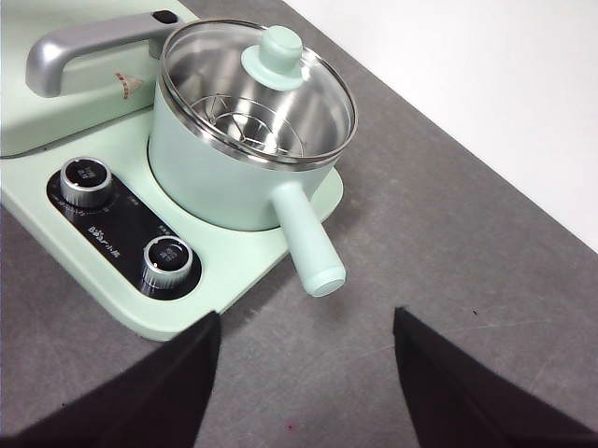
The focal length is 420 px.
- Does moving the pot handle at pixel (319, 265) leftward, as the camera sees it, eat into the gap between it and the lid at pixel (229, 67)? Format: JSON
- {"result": "yes"}
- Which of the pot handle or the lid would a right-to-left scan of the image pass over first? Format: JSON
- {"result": "the pot handle"}
